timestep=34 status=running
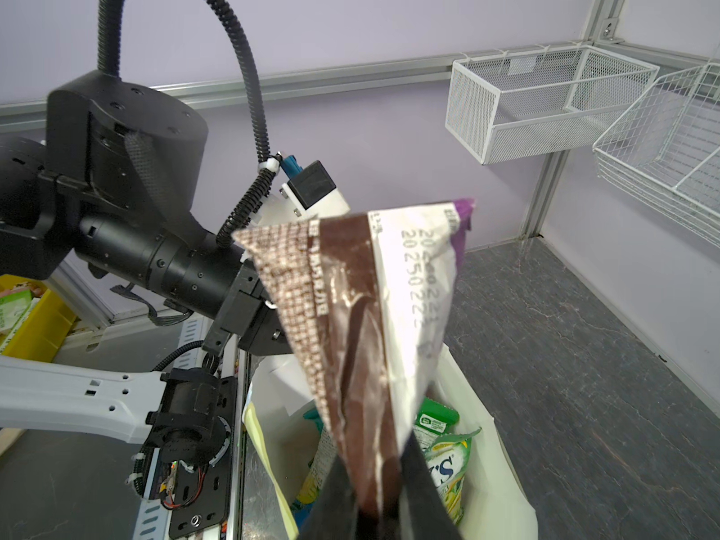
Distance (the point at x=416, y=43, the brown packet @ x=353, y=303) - 21.4 inches
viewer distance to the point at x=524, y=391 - 19.3 inches
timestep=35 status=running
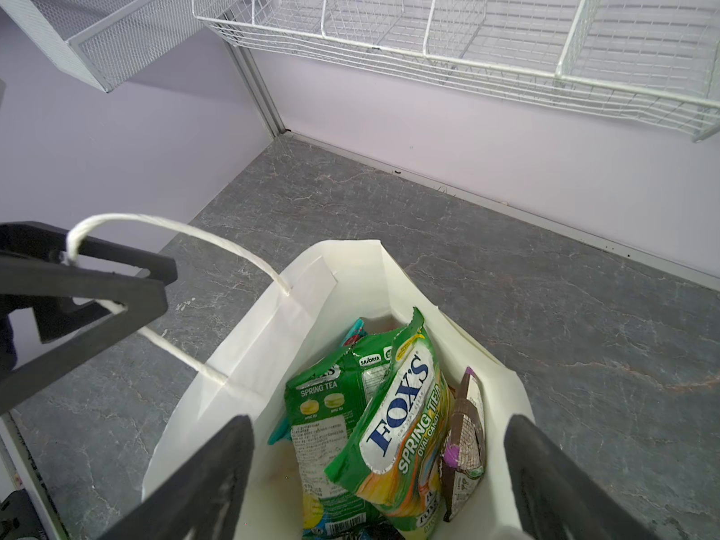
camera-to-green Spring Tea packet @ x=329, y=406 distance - 10.8 inches
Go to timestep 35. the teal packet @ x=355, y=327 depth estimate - 11.8 inches
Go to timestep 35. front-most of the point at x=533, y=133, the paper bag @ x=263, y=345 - the paper bag @ x=263, y=345
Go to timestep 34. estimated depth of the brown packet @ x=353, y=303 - 2.6 inches
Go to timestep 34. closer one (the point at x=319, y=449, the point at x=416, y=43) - the point at x=319, y=449
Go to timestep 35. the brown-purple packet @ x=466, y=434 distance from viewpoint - 8.9 inches
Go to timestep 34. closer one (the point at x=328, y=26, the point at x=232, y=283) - the point at x=232, y=283
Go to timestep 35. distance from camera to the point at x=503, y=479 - 8.3 inches
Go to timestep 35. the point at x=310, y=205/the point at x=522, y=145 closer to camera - the point at x=522, y=145
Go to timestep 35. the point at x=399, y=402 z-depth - 9.6 inches
